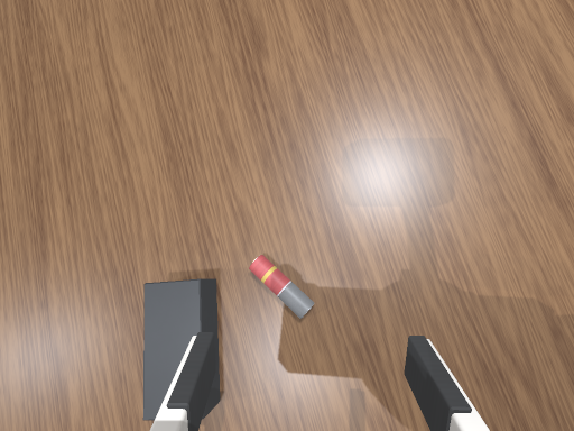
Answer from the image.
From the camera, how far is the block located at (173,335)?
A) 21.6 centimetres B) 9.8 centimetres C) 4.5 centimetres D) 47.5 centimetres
A)
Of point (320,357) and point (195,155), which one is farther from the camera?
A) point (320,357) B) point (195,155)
B)
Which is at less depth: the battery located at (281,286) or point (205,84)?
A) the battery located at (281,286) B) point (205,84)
A)
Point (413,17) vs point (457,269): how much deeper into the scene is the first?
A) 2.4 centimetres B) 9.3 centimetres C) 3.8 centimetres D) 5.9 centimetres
C)
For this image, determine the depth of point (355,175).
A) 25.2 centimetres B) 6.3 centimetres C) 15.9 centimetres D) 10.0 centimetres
A)
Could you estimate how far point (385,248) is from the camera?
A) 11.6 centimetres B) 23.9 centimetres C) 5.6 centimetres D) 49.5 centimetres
B)
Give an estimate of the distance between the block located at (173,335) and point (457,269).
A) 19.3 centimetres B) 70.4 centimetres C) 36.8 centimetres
A)
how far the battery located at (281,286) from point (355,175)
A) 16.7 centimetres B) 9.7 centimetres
B)
